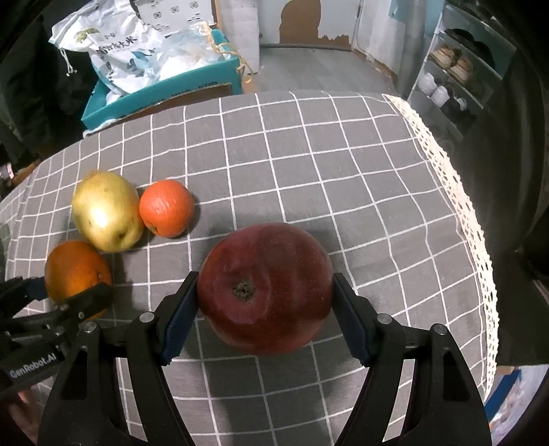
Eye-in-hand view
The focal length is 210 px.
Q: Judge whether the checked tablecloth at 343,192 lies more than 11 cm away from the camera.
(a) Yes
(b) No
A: a
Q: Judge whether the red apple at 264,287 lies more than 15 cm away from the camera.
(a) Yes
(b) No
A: b
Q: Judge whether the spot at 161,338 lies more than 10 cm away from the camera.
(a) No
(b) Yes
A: a
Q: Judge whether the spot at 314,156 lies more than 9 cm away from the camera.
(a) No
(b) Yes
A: b
